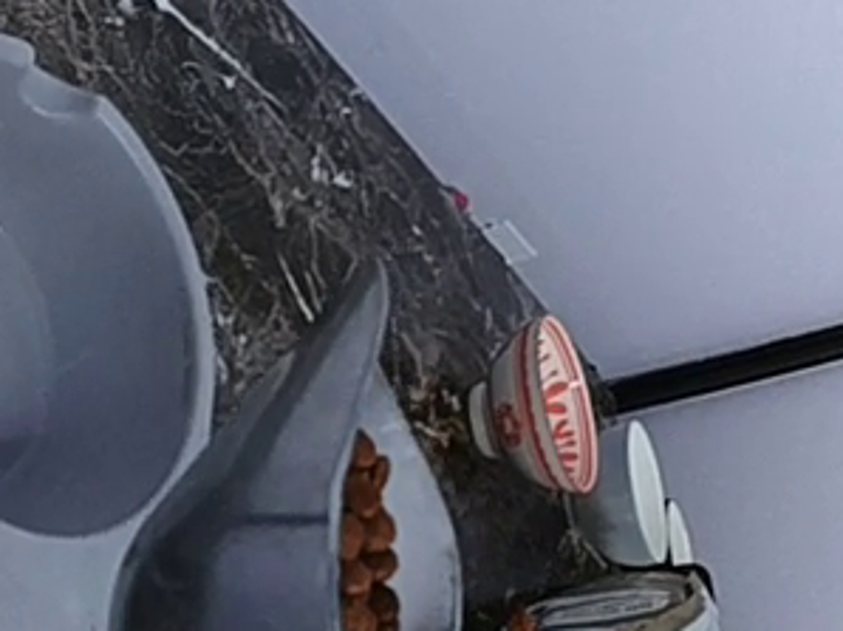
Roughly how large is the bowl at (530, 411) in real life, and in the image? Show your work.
Physical span ≈ 9.4 cm
Opposite edges: (512, 337), (549, 488)
Apparent span = √((549 − 512)² + (488 − 337)²) = 155 px
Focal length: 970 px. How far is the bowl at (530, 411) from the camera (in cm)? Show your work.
Distance from the camera = focal length × physical span ÷ apparent span = 970 × 9.4 ÷ 155 = 58.8 cm
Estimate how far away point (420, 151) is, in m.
0.702
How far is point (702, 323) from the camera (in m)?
0.969
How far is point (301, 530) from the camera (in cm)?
10.2
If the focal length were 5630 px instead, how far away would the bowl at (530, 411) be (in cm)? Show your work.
Distance from the camera = focal length × physical span ÷ apparent span = 5630 × 9.4 ÷ 155 = 341.4 cm
